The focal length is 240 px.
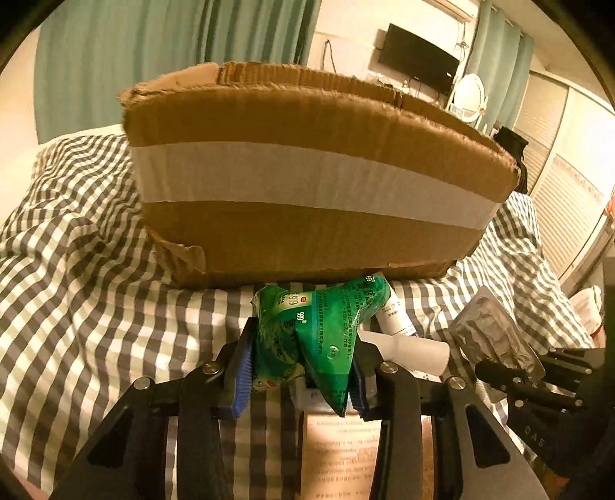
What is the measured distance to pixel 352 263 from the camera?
0.158 metres

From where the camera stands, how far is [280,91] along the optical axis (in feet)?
0.233

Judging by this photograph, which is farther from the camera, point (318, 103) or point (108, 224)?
point (108, 224)

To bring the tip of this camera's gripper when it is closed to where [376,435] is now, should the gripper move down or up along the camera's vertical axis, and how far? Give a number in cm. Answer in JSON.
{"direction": "down", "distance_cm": 5.9}

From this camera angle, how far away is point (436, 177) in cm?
11.1

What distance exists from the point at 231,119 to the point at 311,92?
3.2 centimetres

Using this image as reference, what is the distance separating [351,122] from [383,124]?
15 mm

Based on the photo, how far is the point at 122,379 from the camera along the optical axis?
4.31 inches

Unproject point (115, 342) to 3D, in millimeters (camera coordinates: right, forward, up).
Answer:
(-125, 119, -54)

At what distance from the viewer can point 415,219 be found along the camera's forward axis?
0.134 meters

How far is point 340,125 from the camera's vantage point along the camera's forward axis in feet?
0.279

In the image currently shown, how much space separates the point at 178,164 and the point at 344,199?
80 millimetres

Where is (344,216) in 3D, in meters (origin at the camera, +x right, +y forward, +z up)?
(0.025, 0.124, 0.025)

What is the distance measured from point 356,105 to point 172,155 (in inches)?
3.09

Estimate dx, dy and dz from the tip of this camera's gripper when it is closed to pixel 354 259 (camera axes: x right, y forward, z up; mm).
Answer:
(37, 25, 37)

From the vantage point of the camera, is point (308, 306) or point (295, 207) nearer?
point (308, 306)

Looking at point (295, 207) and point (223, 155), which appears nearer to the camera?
point (223, 155)

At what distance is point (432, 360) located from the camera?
113 millimetres

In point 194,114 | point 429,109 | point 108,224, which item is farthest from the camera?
point 429,109

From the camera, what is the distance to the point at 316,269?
6.17 inches

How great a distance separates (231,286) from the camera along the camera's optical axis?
16.6 cm

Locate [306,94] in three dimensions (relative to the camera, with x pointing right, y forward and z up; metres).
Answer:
(0.003, 0.073, 0.064)

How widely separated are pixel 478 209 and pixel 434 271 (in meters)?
0.081

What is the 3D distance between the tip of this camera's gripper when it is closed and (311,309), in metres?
0.043

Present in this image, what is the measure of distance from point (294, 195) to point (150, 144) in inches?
2.77

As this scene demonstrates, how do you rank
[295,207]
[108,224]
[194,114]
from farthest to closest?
[108,224] → [295,207] → [194,114]

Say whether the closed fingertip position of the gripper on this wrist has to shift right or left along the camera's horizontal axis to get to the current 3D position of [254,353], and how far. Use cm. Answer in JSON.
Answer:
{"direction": "left", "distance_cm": 1.9}
